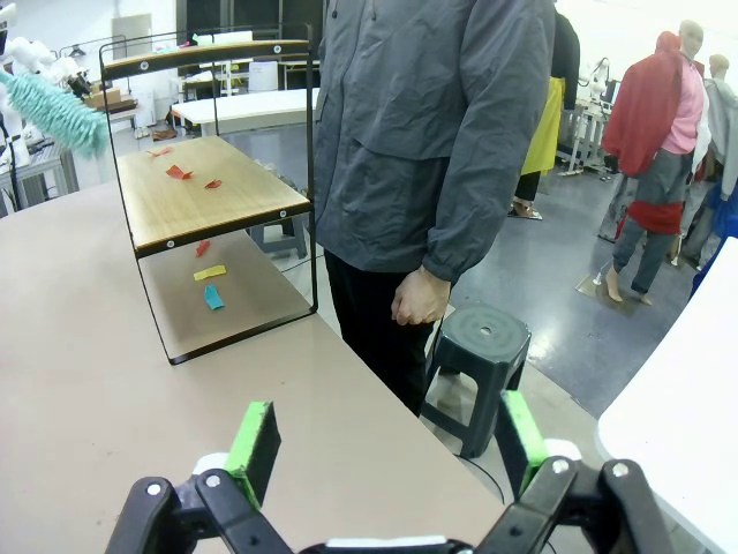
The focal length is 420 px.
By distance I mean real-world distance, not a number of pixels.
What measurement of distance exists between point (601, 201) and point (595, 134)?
132.6cm

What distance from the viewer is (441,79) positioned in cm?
51.6

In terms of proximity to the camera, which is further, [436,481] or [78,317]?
[78,317]

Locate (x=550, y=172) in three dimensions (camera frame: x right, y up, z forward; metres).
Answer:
(2.020, 1.273, 4.226)

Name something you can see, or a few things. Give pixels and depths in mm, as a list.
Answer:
- grey jacket (438, 139): 570 mm

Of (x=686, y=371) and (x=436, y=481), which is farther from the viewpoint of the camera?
(x=686, y=371)

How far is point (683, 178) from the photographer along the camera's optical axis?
1.71m

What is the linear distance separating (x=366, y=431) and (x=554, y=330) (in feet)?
5.90

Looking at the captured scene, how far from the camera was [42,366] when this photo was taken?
1.395 feet

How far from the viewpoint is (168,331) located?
1.673ft

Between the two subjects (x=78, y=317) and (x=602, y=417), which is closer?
(x=602, y=417)

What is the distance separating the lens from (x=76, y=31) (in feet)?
12.43

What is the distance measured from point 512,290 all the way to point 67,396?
2.16m

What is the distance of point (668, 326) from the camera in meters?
2.01

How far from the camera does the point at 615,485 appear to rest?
0.258ft

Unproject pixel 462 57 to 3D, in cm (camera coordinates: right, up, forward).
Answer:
(12.6, 31.0, 49.3)

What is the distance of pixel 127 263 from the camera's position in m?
0.64

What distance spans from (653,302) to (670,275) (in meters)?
0.57
